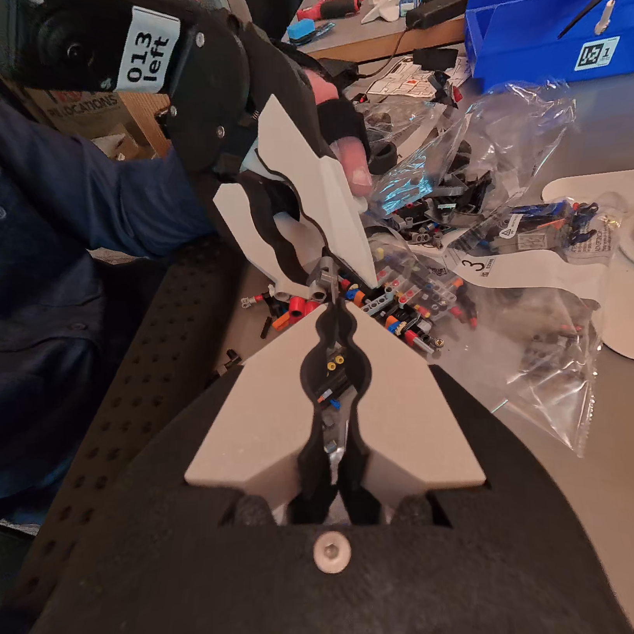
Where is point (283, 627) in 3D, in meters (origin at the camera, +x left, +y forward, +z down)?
(0.004, 0.040, 0.042)

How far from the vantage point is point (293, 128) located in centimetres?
15.4

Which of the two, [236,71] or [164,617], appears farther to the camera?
[236,71]

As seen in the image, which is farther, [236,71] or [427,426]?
[236,71]

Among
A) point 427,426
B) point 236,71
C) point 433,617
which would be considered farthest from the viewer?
point 236,71

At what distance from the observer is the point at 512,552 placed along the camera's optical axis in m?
0.05

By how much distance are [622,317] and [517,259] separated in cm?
9.1

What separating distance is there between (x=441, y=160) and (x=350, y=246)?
192 millimetres

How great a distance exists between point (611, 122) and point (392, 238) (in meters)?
0.34

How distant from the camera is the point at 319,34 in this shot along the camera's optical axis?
0.72 m

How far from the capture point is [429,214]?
0.31 meters

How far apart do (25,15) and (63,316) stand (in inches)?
12.23

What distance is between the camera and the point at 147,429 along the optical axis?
26.2cm

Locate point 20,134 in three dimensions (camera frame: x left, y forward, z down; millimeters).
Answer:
(288, 341, -177)

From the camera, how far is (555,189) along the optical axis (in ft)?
1.09

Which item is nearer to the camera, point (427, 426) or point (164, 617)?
point (164, 617)

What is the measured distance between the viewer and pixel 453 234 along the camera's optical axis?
29.5 cm

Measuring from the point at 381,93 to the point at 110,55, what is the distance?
21.13 inches

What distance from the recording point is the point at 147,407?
272 mm

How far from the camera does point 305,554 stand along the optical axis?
4.7 cm

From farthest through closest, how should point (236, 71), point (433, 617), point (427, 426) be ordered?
point (236, 71) → point (427, 426) → point (433, 617)

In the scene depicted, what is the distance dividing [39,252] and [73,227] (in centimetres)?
4.9

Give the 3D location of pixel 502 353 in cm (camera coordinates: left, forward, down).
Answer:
(-15.2, 24.3, 3.0)
